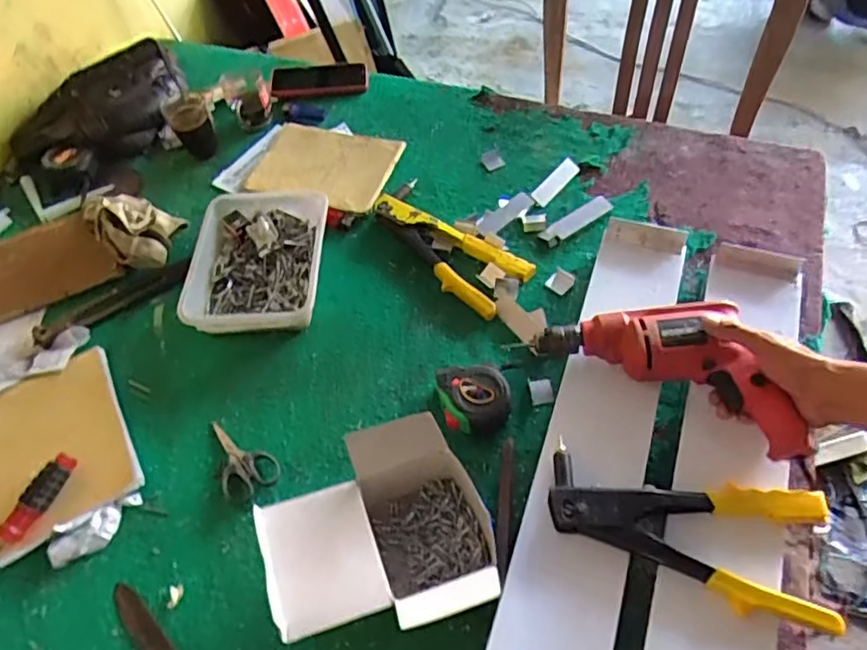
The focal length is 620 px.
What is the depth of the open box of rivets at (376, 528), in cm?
57.2
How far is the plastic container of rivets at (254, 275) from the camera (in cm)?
83.0
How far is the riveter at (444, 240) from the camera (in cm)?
84.6
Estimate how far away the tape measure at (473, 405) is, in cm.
69.6
